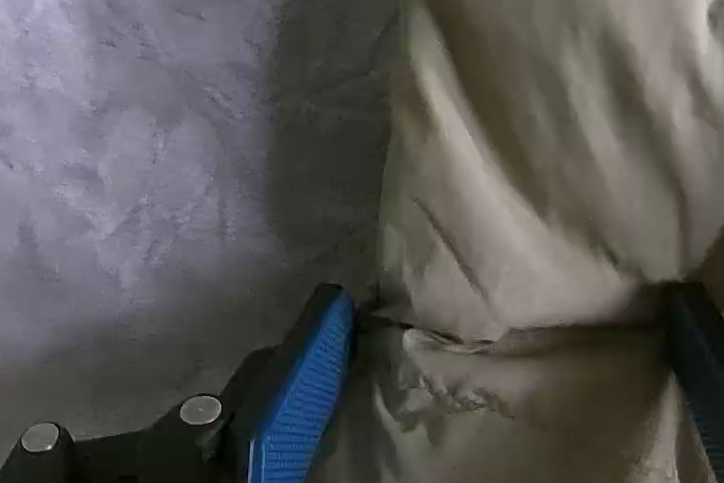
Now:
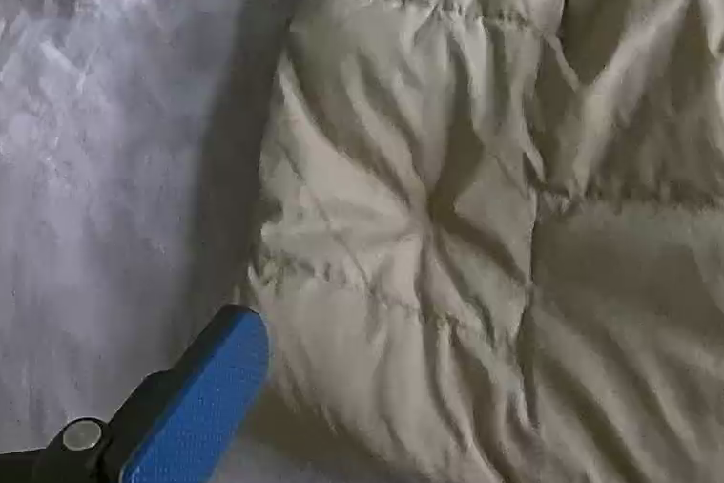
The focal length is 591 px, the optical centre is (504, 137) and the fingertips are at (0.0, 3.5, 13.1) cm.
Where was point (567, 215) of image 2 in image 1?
out of view
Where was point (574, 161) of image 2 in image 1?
out of view
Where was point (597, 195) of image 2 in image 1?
out of view
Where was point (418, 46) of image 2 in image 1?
[716, 33]
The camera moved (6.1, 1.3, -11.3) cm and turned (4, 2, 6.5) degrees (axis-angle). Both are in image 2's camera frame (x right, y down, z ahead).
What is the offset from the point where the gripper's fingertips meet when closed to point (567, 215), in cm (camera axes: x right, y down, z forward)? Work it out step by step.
In image 1: out of view, so can't triangulate
Depth by eye ≈ 19.5 cm
Right of the camera = (x − centre x) × depth ÷ focal length = (567 − 504) × 19.5 ÷ 591 = 2.1 cm
Down from the camera = (y − centre y) × depth ÷ focal length = (215 − 137) × 19.5 ÷ 591 = 2.6 cm
Offset = (right, down, depth) − fingertips = (2.1, 2.6, 19.5) − (0.0, 3.5, 13.1) = (2.1, -0.9, 6.4) cm
Between the fingers? no
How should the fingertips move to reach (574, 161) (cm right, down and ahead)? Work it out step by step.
In image 1: out of view, so can't triangulate
Depth by eye ≈ 19.7 cm
Right of the camera = (x − centre x) × depth ÷ focal length = (574 − 504) × 19.7 ÷ 591 = 2.3 cm
Down from the camera = (y − centre y) × depth ÷ focal length = (161 − 137) × 19.7 ÷ 591 = 0.8 cm
Offset = (right, down, depth) − fingertips = (2.3, 0.8, 19.7) − (0.0, 3.5, 13.1) = (2.3, -2.7, 6.6) cm
Between the fingers? no
